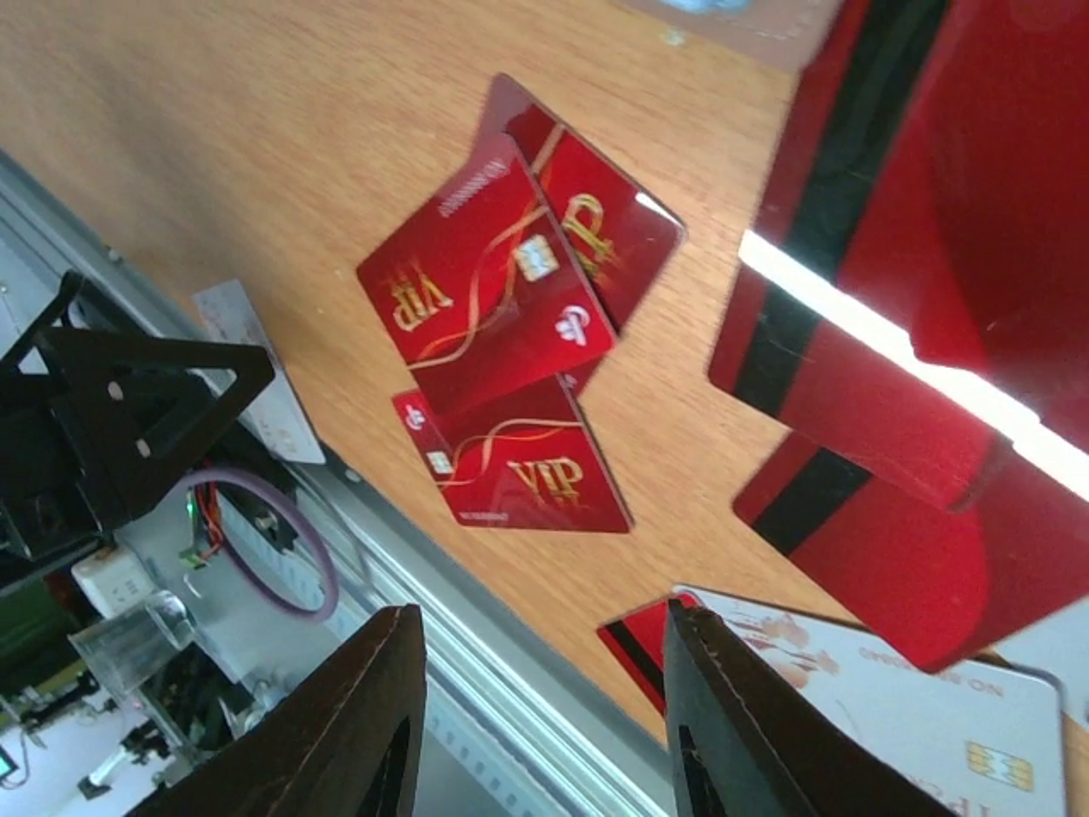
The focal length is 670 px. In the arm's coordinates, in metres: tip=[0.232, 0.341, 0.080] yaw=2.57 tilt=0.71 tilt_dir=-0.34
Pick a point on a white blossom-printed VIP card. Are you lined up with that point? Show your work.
White blossom-printed VIP card: pixel (974, 732)
Going straight down, the gripper lands at: (759, 420)
Offset right in the picture: about 0.058 m
Offset up in the picture: about -0.055 m
Picture right, in the arm's axes = (cos(yaw), sin(yaw)) = (cos(2.57), sin(2.57)) = (-0.841, 0.541)
Picture up, in the arm's axes = (-sin(yaw), cos(yaw)) = (-0.541, -0.841)
Move = offset right * picture right + offset up * picture up = 0.058 * (-0.841, 0.541) + (-0.055) * (-0.541, -0.841) = (-0.019, 0.078) m
New position = tip + move = (0.232, 0.341) + (-0.019, 0.078) = (0.213, 0.419) m
Distance to move = sqrt((-0.019)^2 + 0.078^2) = 0.080 m
Lined up (within 0.02 m)? 0.080 >= 0.02, so no
